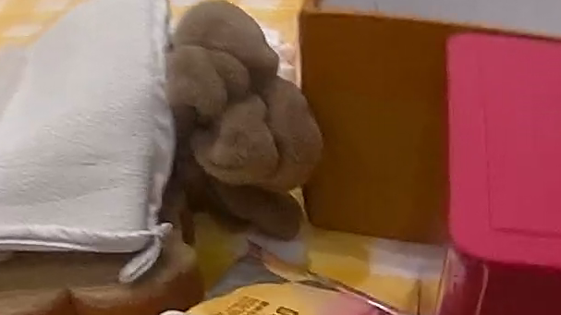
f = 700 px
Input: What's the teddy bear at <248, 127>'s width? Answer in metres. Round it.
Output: It's about 0.06 metres across.
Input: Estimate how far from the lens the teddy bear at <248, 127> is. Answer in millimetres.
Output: The camera is 263 millimetres from the teddy bear at <248, 127>.
